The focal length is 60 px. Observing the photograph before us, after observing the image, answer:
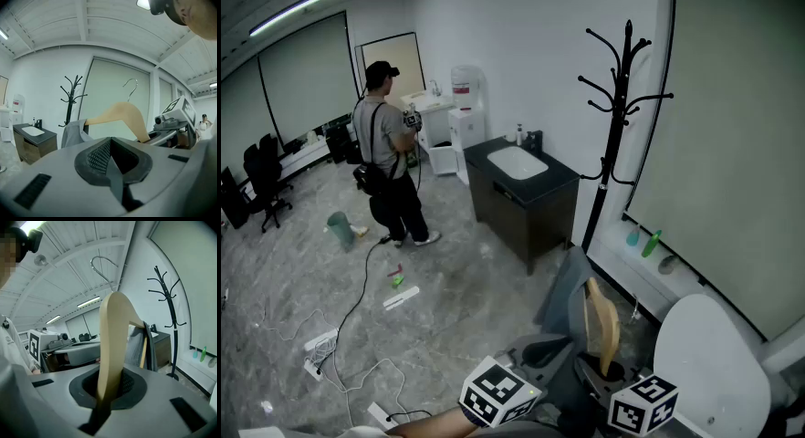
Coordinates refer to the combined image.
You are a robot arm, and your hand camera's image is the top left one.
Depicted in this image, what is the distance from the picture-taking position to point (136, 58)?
4.251ft

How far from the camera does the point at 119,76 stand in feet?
4.68

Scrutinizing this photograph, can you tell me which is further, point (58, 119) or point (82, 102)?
point (82, 102)

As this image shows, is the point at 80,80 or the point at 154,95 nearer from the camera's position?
the point at 80,80

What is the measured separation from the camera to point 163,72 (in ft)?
4.62

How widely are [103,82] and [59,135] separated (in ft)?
4.70

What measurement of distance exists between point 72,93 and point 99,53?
4.008 feet

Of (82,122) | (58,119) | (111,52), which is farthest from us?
(111,52)

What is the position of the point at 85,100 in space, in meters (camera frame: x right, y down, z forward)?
(-0.480, -0.175, 1.310)

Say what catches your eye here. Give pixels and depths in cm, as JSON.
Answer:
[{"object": "rack", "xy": [71, 97], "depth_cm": 78.9}]

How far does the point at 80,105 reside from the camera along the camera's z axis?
4.233 feet

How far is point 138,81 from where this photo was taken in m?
1.48

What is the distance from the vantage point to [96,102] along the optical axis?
1.33 meters

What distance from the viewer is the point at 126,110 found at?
0.14 m

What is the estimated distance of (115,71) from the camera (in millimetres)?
1421

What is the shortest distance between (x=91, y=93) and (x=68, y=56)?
1.11m

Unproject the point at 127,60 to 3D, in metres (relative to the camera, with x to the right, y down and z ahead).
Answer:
(0.469, -1.183, 1.324)

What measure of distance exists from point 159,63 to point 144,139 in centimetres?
205.3
